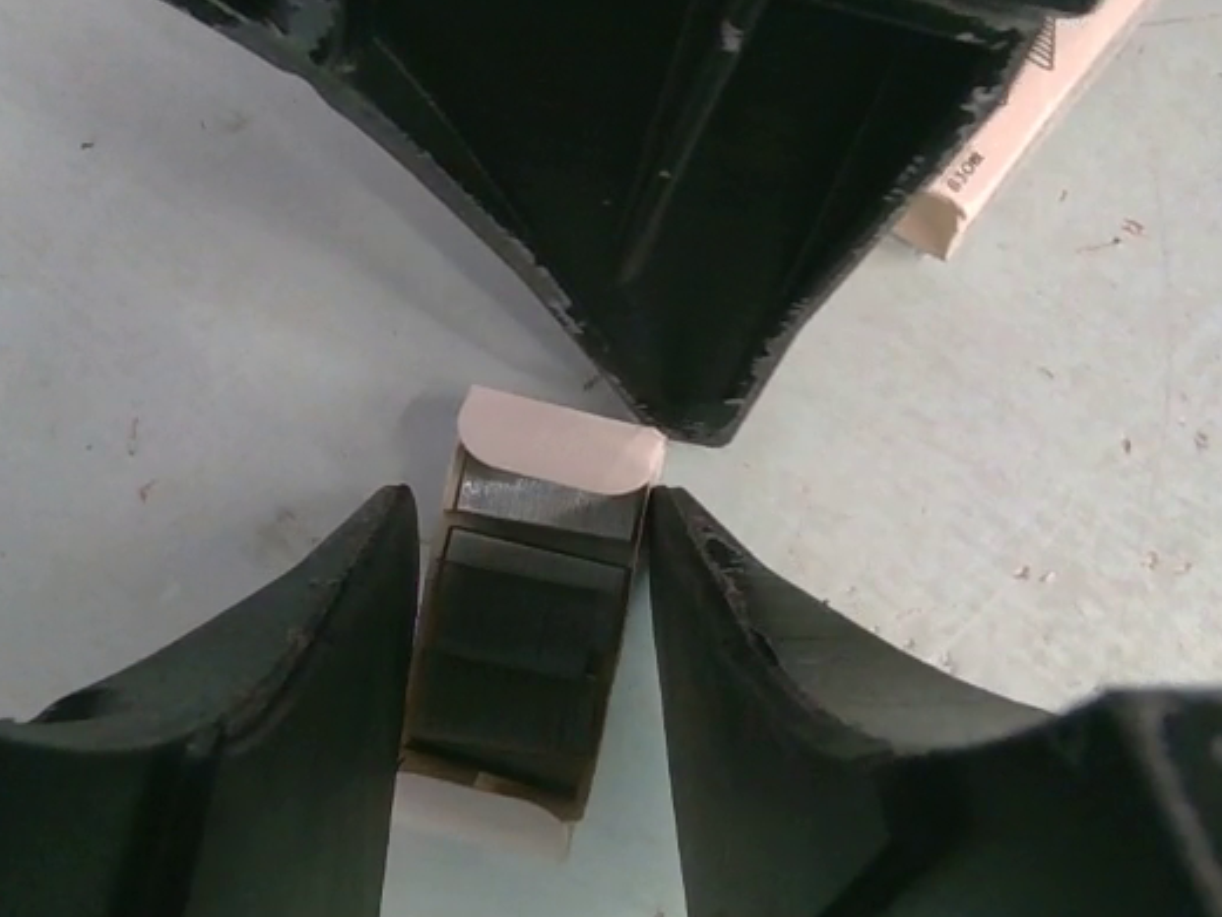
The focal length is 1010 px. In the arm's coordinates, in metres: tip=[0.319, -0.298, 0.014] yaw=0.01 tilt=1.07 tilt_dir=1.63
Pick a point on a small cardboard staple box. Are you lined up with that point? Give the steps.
Small cardboard staple box: at (554, 472)
Spot straight below the gripper: (531, 507)
Gap right in the image ≈ 0.004 m
Gap up in the image ≈ 0.004 m
Image right, in the arm's axes = (cos(yaw), sin(yaw)) = (cos(0.01), sin(0.01)) = (1.000, 0.010)
Image up, in the arm's axes = (-sin(yaw), cos(yaw)) = (-0.010, 1.000)
Move = gap right * image right + gap up * image up = 0.004 * (1.000, 0.010) + 0.004 * (-0.010, 1.000) = (0.004, 0.004) m
Goal = tip + move = (0.319, -0.298) + (0.004, 0.004) = (0.323, -0.294) m
Distance to move = sqrt(0.004^2 + 0.004^2) = 0.006 m
Lined up (within 0.02 m)? 0.006 < 0.02, so yes
